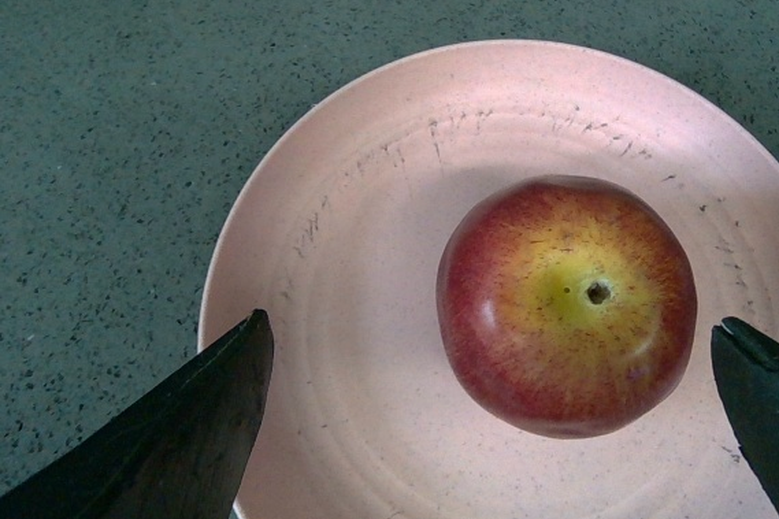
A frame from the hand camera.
quick check: the apple or the plate closer to cam?
(A) the apple
(B) the plate
A
From this photo, how wide is the apple?
(A) 2.8 inches
(B) 1.7 inches
(C) 0.6 inches
(D) 1.0 inches
A
